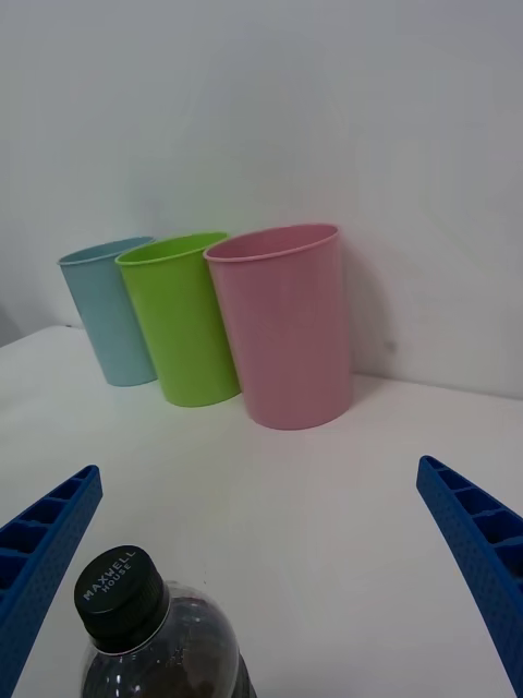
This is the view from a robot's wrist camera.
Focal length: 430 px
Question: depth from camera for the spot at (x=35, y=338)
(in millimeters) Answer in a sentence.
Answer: Measured from the camera, the spot at (x=35, y=338) is 1083 mm away.

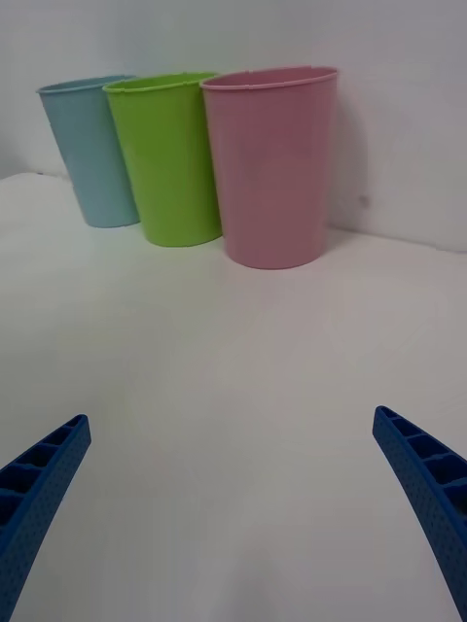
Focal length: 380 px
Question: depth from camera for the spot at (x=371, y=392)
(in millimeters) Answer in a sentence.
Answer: Measured from the camera, the spot at (x=371, y=392) is 338 mm away.

